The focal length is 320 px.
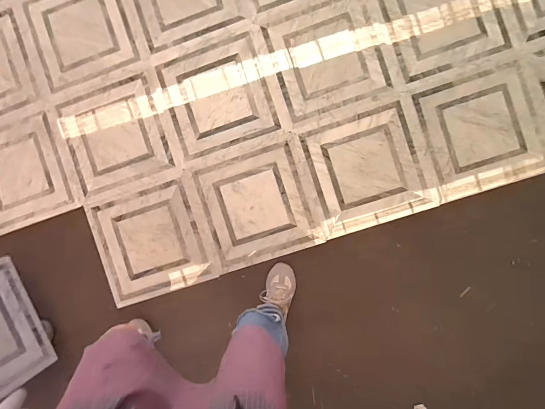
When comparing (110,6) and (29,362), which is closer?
(29,362)

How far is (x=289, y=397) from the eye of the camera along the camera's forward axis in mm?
1105

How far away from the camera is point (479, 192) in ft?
3.62

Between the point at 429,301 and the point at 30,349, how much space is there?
1.32 metres

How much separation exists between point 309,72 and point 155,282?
0.92 m

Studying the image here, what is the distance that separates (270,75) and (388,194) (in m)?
0.57

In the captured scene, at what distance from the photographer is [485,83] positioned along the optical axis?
1.06 m

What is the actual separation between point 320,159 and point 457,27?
0.63 metres

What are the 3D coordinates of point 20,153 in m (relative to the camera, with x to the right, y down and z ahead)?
(-0.950, -0.191, 1.221)

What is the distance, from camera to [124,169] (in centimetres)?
118.1

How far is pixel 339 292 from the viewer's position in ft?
3.77

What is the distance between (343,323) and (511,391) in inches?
36.39

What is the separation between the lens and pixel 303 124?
1.12 m

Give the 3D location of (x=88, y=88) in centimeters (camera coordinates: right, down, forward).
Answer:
(-67.8, -42.9, 119.1)

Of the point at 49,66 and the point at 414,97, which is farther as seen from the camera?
the point at 49,66

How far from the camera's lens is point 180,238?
1.16 m

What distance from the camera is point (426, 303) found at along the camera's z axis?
1065 millimetres

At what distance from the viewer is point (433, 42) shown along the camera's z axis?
1.08 metres

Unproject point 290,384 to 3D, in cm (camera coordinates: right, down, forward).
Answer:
(6.3, 62.3, 112.0)

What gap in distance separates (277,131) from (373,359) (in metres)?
0.86
